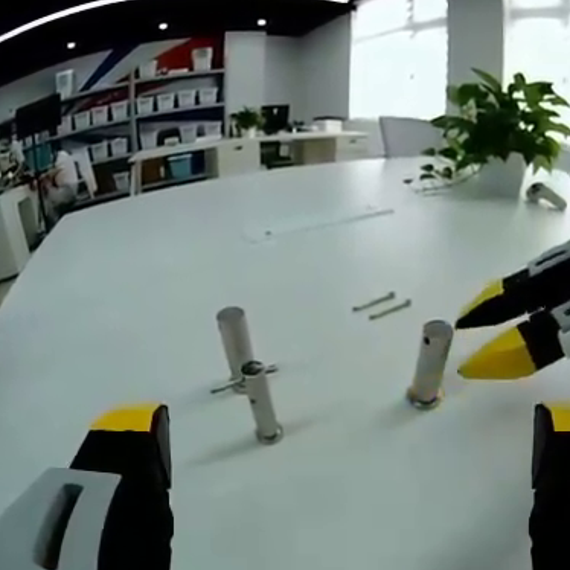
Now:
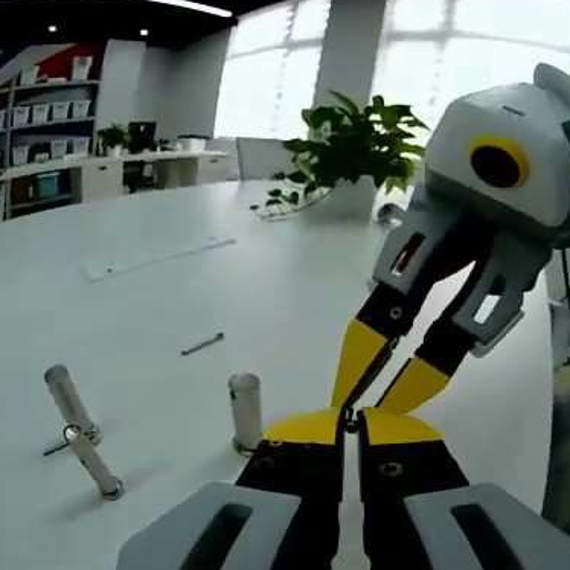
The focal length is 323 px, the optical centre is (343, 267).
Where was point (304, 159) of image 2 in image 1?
[453, 136]
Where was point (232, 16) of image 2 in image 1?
[349, 1]
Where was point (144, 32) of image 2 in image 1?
[261, 22]
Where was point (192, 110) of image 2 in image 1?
[325, 92]
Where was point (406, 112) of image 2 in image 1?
[547, 89]
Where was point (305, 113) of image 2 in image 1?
[450, 91]
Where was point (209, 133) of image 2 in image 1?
[344, 114]
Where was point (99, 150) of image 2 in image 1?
[233, 132]
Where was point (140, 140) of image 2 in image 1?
[275, 122]
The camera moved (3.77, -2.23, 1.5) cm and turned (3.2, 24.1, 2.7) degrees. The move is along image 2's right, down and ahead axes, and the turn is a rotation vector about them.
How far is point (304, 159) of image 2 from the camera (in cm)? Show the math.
Match in image 1: (453, 136)
Lens distortion: too large to triangulate
Depth ≈ 81.6 cm
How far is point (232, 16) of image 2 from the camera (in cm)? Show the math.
Match in image 1: (349, 1)
Lens distortion: too large to triangulate
Depth ≈ 335.5 cm
